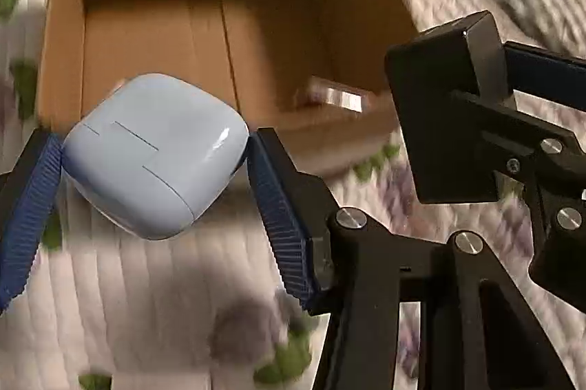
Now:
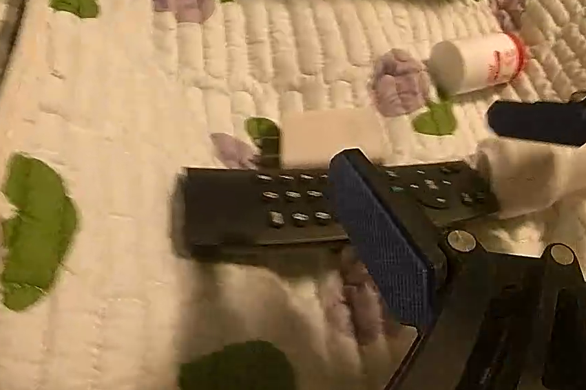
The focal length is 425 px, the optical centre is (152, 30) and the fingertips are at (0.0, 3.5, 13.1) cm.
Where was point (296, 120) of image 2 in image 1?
[124, 385]
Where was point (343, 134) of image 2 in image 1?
out of view
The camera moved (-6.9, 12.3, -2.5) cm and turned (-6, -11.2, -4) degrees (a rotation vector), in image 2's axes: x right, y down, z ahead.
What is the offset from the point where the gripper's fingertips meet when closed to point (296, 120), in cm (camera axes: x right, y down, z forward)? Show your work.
Match in image 1: (124, 385)
Lens distortion: too large to triangulate
Depth ≈ 21.0 cm
Right of the camera ≈ 7.5 cm
Down from the camera ≈ 4.7 cm
Offset = (right, down, depth) - fingertips = (7.5, 4.7, 21.0) - (0.0, 3.5, 13.1) = (7.5, 1.2, 7.9) cm
Between the fingers? no
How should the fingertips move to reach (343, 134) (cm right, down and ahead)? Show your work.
Match in image 1: out of view, so can't triangulate
Depth ≈ 19.8 cm
Right of the camera ≈ 9.8 cm
Down from the camera ≈ 5.3 cm
Offset = (right, down, depth) - fingertips = (9.8, 5.3, 19.8) - (0.0, 3.5, 13.1) = (9.8, 1.8, 6.7) cm
Between the fingers? no
